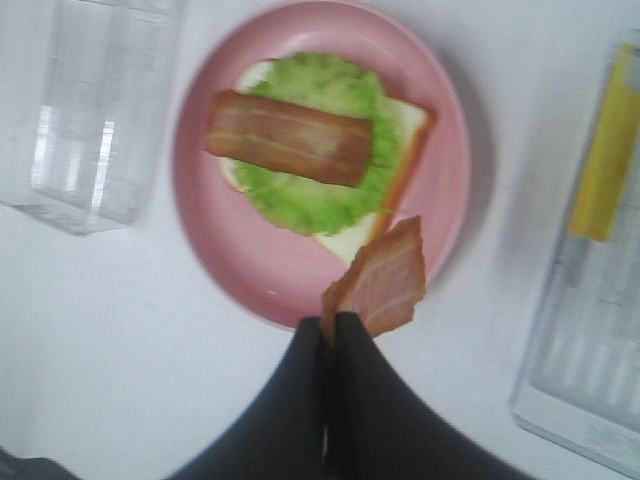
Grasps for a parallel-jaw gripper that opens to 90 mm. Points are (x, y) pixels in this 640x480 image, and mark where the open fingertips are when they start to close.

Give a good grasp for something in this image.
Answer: [[563, 464], [564, 421]]

